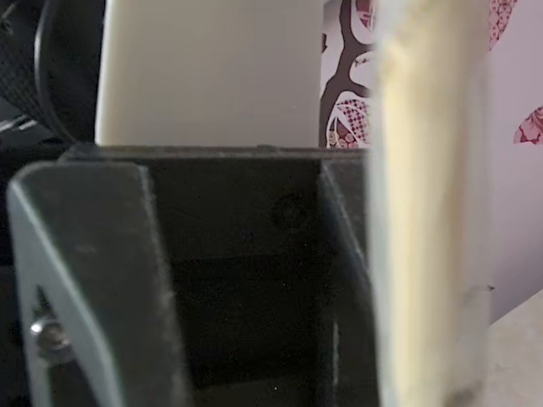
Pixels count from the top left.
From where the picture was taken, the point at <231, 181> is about 4.9 in away.
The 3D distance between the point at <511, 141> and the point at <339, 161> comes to 25.6 in.
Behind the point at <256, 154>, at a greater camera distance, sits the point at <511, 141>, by 22.5 in.
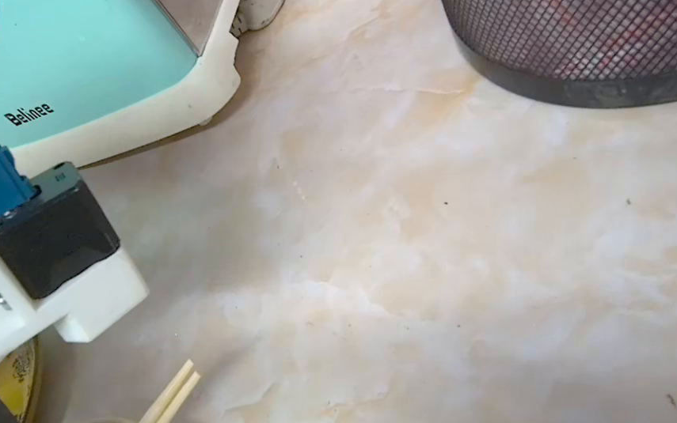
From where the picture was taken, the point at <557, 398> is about 7.5 in away.
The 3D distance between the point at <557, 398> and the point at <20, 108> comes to 14.0 in.
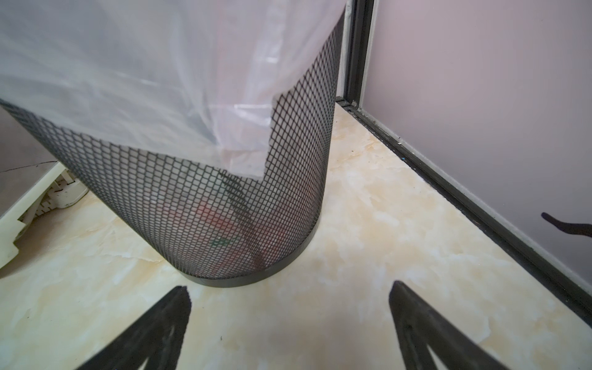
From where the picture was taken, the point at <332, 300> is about 6.8 in away.
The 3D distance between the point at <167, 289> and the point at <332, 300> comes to 5.8 in.
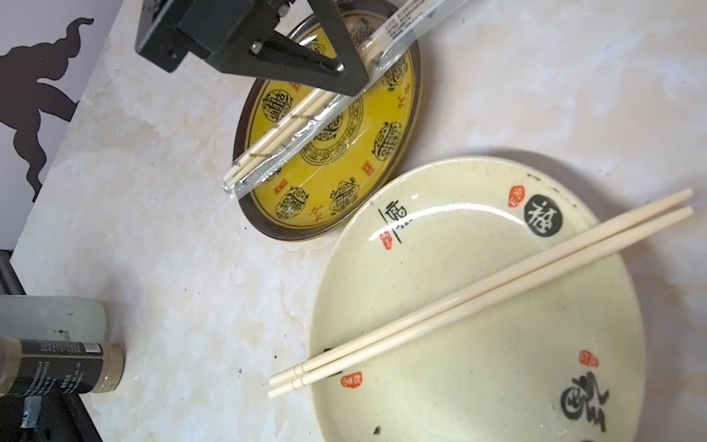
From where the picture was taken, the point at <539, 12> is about 7.7 in away.
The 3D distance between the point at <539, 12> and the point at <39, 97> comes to 26.6 in.
